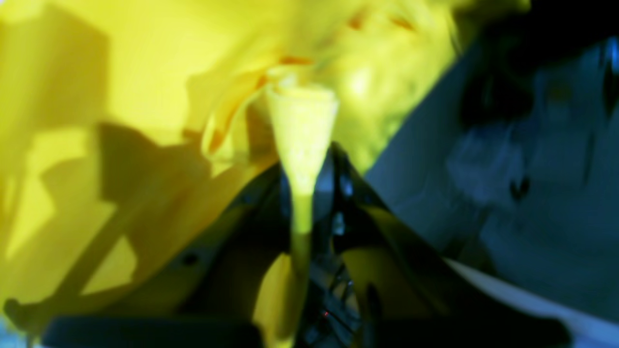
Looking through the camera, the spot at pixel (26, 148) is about 10 cm away.
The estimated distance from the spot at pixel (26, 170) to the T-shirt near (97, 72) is 5 cm.
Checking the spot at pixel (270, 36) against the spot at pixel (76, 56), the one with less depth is the spot at pixel (76, 56).
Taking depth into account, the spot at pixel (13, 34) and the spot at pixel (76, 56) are 2 cm apart.
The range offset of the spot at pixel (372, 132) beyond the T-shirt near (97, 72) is 11 cm.
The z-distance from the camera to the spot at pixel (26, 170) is 10 cm.
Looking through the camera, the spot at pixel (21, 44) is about 9 cm away.
